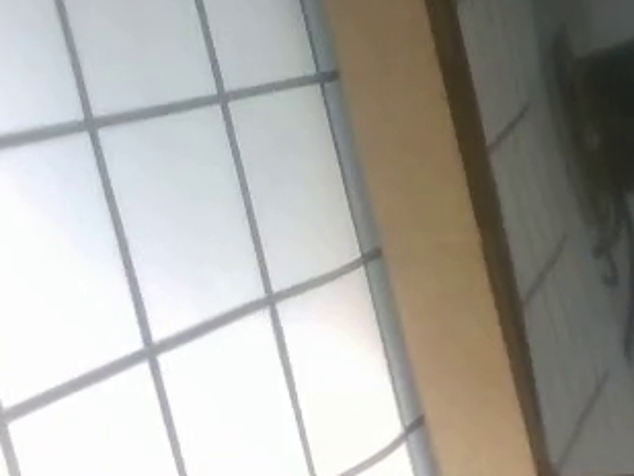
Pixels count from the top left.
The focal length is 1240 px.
<question>Estimate the camera's range to the surface at (630,470).</question>
<answer>around 29.7 centimeters</answer>
<question>The surface at (427,21) is how far from the surface at (138,189)?</question>
<answer>around 8.9 centimeters</answer>
<question>how far away is the surface at (138,189) from the camera in this shot</question>
<answer>around 26.7 centimeters</answer>
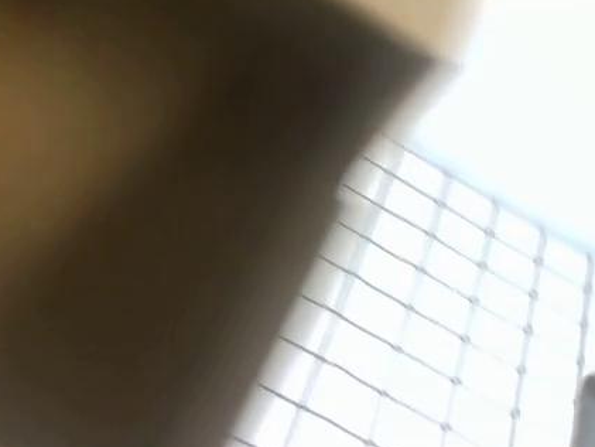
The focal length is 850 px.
<question>Estimate the camera's range to the surface at (433,167).</question>
<answer>around 69.5 centimeters</answer>
<question>The surface at (433,167) is how far from the surface at (334,355)?</question>
<answer>around 22.1 centimeters</answer>
<question>how far away is the surface at (566,354) from the camera in this shot</question>
<answer>around 62.4 centimeters</answer>
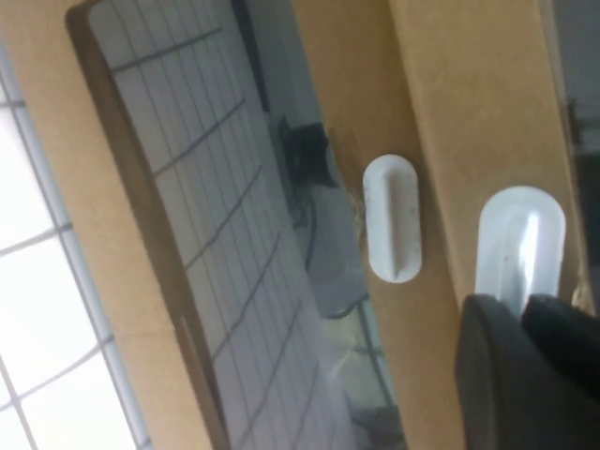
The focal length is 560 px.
<question>Estimate the camera's range to the surface at (517,326).</question>
<answer>around 9.9 centimeters</answer>
<question>The surface at (65,400) is how far from the surface at (18,257)?</question>
<answer>around 5.4 centimeters</answer>
<question>how far away is the surface at (18,257) from the camera in this shot</question>
<answer>around 19.9 centimeters</answer>
